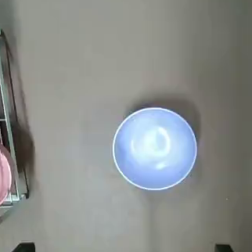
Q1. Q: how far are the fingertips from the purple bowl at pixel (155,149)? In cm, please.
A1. That's about 37.8 centimetres.

